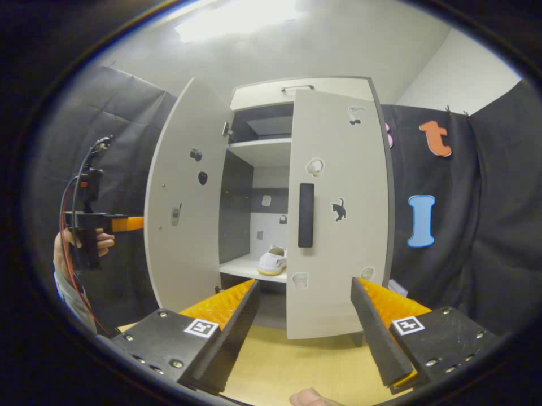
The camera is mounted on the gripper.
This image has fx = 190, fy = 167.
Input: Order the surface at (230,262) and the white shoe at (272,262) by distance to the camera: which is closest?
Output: Pretty sure it's the white shoe at (272,262).
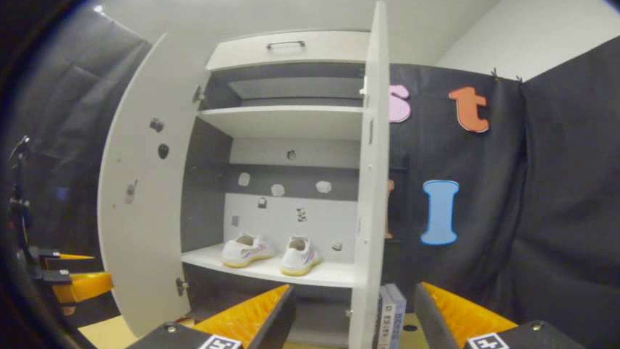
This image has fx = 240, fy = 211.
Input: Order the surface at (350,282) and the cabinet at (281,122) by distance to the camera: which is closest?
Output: Pretty sure it's the surface at (350,282).
